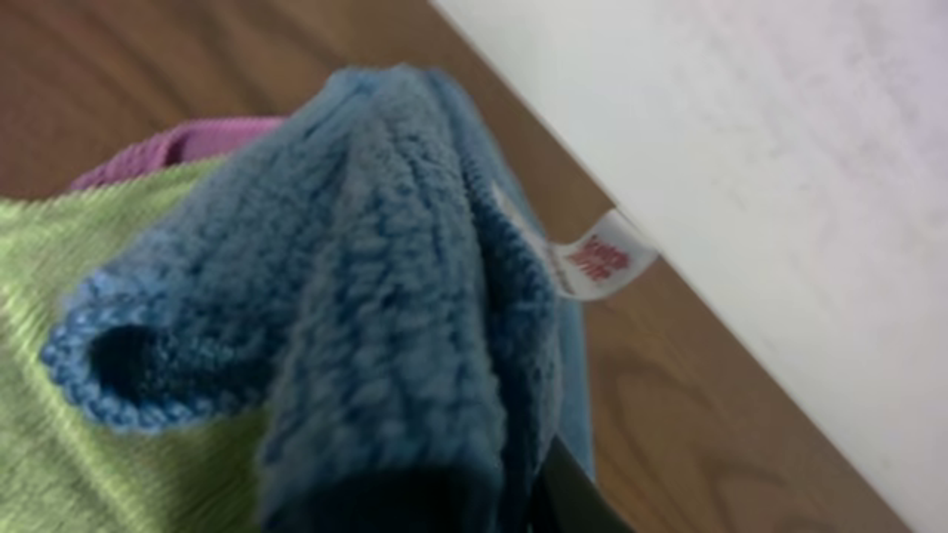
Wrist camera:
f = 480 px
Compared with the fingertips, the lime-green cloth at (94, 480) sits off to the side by 10.9cm to the left.
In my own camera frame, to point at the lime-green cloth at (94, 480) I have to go down.
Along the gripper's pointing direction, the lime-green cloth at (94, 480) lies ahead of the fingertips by 2.4cm.
